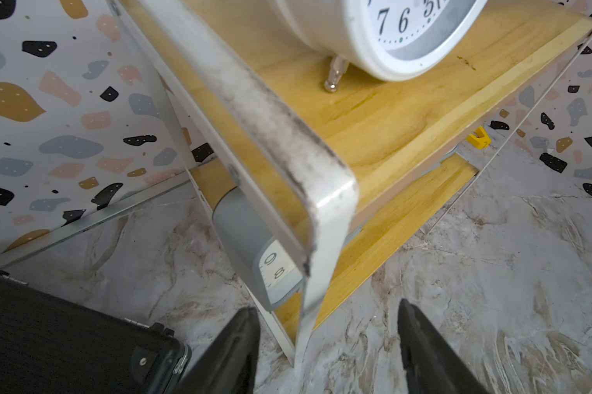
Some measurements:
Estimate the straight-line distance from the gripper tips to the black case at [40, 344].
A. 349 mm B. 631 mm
A
